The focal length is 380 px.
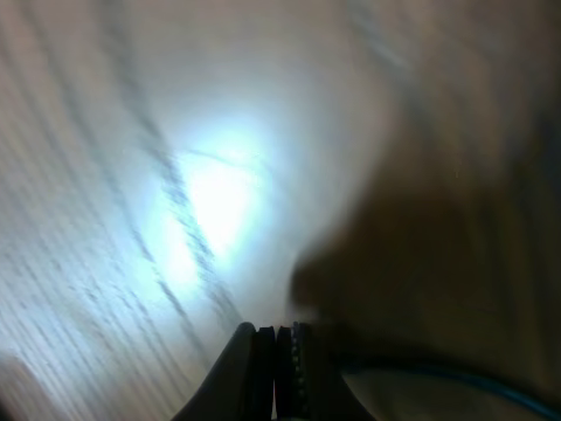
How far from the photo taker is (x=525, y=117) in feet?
0.274

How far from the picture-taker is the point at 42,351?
0.142 metres

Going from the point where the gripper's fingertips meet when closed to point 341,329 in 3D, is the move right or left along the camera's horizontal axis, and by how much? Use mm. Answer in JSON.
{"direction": "right", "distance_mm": 20}

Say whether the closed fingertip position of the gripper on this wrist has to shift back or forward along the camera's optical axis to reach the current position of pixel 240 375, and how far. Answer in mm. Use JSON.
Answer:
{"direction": "back", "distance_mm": 28}

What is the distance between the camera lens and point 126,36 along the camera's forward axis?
9.7 cm

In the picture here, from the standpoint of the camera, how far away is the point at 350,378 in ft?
0.375

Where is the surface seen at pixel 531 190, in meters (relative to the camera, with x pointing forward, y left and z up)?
(0.088, -0.058, 0.005)

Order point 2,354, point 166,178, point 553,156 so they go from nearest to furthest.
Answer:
point 553,156, point 166,178, point 2,354

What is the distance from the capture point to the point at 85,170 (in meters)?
0.113

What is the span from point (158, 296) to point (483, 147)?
10.1 cm

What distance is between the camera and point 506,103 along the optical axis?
0.083 meters

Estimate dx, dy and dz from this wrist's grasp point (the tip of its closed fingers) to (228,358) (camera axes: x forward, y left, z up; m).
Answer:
(-0.022, 0.008, 0.005)

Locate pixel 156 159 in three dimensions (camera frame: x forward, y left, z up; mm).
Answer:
(107, 35, 14)

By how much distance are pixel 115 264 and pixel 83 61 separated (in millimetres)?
61

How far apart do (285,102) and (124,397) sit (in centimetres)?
12.2

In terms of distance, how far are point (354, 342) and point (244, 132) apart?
0.219 ft

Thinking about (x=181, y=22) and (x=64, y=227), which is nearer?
(x=181, y=22)

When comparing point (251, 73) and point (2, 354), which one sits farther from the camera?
point (2, 354)

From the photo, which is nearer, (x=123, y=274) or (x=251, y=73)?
(x=251, y=73)

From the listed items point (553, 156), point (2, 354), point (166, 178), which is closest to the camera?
point (553, 156)

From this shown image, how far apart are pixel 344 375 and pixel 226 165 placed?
0.235 ft

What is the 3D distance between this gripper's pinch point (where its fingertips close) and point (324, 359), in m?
0.025

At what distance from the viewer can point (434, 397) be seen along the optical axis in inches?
4.33

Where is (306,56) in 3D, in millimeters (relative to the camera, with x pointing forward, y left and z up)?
(89, -6, 36)

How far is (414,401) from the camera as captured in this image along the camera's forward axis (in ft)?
0.367

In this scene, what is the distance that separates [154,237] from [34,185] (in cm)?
4.4

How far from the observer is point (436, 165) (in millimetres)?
91
